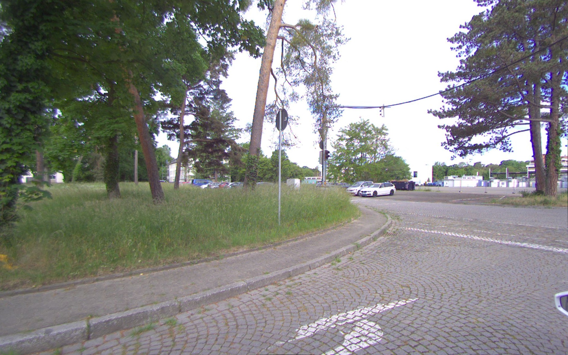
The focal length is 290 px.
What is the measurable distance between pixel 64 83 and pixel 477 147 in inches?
1226

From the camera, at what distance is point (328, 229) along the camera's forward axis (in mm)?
8715

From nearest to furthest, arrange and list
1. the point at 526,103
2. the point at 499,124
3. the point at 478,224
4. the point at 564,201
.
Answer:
the point at 478,224
the point at 564,201
the point at 526,103
the point at 499,124

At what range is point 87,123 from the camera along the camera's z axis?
1428cm

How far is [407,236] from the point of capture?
8257mm

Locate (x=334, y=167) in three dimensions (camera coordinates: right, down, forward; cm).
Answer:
(682, -165, 4148)

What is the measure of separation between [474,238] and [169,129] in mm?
29766

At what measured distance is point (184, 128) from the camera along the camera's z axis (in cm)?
3081

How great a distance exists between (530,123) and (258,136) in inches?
924

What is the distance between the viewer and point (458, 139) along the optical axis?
90.4 ft

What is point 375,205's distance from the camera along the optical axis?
18194 millimetres

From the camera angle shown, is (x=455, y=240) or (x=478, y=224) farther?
(x=478, y=224)

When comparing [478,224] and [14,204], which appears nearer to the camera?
[14,204]

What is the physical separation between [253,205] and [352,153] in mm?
36494

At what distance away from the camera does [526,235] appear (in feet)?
26.8

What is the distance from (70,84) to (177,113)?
2533 centimetres

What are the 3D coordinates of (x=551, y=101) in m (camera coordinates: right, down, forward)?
(17.49, -4.94, 19.17)

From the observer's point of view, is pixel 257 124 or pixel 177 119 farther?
pixel 177 119

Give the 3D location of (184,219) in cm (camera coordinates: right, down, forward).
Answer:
(-234, 88, 670)

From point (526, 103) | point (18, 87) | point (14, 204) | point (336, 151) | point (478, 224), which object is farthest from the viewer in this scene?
point (336, 151)

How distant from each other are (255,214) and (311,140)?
8.68m

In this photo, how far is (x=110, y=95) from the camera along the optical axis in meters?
6.37

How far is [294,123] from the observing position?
16.9 metres
